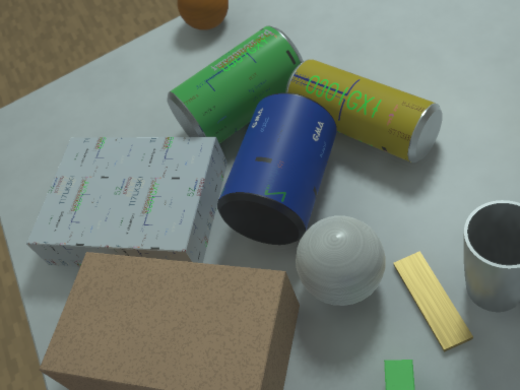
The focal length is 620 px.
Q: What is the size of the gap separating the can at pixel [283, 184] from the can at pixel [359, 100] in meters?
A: 0.005
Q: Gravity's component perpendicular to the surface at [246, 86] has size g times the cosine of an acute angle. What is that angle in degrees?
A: 51
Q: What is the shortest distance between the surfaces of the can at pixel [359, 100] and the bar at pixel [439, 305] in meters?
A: 0.080
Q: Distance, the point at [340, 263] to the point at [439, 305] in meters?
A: 0.087
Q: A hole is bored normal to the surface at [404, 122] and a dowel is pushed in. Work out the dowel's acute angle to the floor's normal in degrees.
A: 30
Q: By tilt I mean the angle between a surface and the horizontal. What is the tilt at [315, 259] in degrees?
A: 36
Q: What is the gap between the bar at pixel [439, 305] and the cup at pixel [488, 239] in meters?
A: 0.014
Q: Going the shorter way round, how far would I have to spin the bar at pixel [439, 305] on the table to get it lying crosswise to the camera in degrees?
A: 70
